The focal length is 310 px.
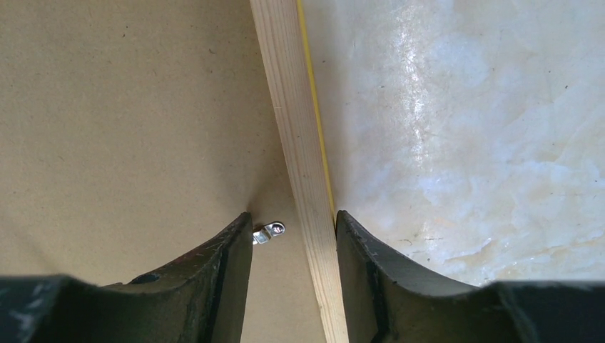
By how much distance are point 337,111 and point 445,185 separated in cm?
6.5

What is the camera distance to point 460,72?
12.3cm

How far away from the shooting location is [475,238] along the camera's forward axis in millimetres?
164

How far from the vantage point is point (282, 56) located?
0.117 m

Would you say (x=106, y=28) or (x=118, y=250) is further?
(x=118, y=250)

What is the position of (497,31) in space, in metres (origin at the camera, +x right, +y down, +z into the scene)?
(0.073, -0.054, 0.115)

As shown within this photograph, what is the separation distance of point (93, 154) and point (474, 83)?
17.3 cm

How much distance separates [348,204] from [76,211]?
0.476 ft

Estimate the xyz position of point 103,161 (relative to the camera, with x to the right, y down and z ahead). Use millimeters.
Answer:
(-96, -6, 148)

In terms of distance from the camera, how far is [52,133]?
14.1 centimetres

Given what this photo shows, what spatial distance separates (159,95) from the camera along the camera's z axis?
5.13 inches

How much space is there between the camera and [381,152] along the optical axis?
0.142 meters

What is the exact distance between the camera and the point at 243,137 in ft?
0.455

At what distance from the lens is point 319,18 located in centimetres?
11.6

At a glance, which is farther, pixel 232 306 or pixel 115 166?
pixel 115 166

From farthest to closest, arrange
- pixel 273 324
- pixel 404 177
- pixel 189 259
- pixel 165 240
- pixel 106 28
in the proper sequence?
pixel 273 324
pixel 165 240
pixel 404 177
pixel 106 28
pixel 189 259

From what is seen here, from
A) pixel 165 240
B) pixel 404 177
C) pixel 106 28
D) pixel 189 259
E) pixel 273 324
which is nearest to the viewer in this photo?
pixel 189 259

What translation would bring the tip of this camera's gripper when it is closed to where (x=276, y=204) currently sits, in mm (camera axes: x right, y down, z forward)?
(-9, -5, 6)

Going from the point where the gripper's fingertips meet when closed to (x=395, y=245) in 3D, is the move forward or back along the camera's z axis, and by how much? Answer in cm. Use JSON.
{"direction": "forward", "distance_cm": 2.0}

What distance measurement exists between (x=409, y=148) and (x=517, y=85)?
0.159ft

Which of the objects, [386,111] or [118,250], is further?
[118,250]

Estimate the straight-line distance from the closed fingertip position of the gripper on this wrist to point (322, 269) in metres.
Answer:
0.041

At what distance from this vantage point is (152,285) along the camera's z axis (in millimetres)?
63

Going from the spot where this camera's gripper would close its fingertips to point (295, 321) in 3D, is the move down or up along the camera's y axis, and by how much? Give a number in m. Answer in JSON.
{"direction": "down", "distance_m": 0.077}

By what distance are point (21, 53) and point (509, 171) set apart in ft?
0.713

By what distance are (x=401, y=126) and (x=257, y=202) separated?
0.254ft

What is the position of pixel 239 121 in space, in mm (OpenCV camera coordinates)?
(-28, -23, 135)
